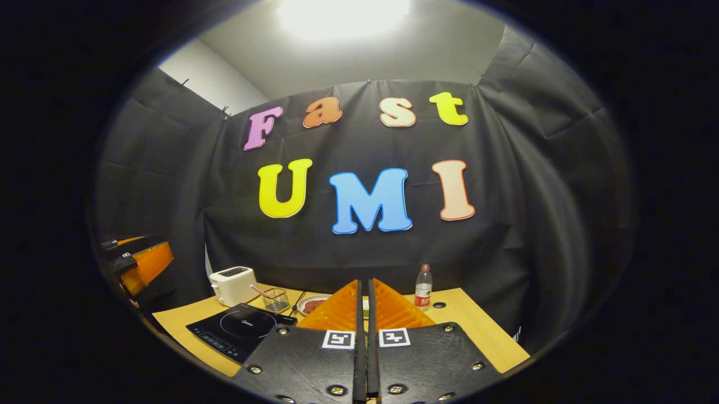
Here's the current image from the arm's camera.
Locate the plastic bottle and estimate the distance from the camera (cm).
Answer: x=423, y=288, 55 centimeters
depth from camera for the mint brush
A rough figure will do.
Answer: I can't find the mint brush in this picture.
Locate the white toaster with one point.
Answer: x=233, y=284
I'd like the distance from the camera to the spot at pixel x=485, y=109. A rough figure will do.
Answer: The spot at pixel x=485, y=109 appears at a camera distance of 70 centimeters.
